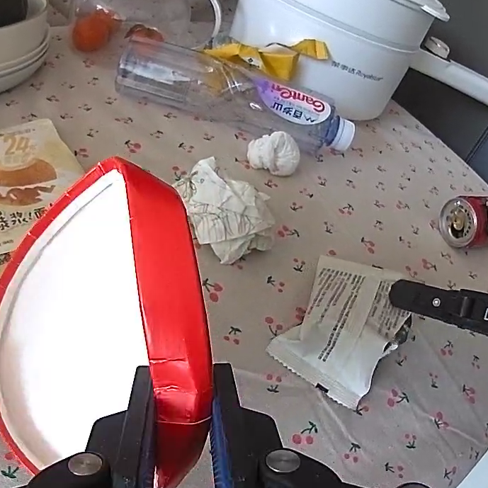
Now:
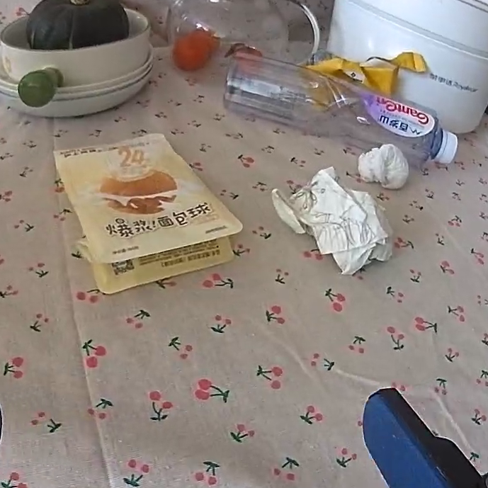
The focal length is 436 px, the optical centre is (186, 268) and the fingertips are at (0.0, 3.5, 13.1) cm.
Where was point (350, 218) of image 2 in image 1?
[228, 209]
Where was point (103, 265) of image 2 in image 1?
out of view
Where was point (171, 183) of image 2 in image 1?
[51, 173]
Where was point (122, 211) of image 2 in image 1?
[1, 202]
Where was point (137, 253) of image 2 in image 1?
[12, 247]
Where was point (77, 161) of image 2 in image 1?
out of view
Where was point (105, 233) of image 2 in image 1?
out of view
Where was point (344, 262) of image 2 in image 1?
[222, 252]
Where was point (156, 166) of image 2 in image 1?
[40, 154]
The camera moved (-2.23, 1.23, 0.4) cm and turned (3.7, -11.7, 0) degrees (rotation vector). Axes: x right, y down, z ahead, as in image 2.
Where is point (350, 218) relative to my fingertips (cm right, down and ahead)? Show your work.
In image 1: (228, 209)
Lens distortion: too large to triangulate
Depth ≈ 27.4 cm
Right of the camera ≈ 10.9 cm
Down from the camera ≈ -3.3 cm
From the fingertips = (right, down, depth) − fingertips = (10.9, -3.3, 27.4) − (0.0, 3.5, 13.1) = (10.9, -6.8, 14.3) cm
Is that point where the fingertips would close? no
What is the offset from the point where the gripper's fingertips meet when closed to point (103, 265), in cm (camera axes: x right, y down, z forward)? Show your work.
In image 1: out of view, so can't triangulate
Depth ≈ 25.9 cm
Right of the camera = (x − centre x) × depth / focal length = (103 − 186) × 25.9 / 436 = -4.9 cm
Down from the camera = (y − centre y) × depth / focal length = (265 − 268) × 25.9 / 436 = -0.2 cm
From the fingertips = (right, down, depth) − fingertips = (-4.9, -0.2, 25.9) − (0.0, 3.5, 13.1) = (-4.9, -3.7, 12.8) cm
Is that point where the fingertips would close? no
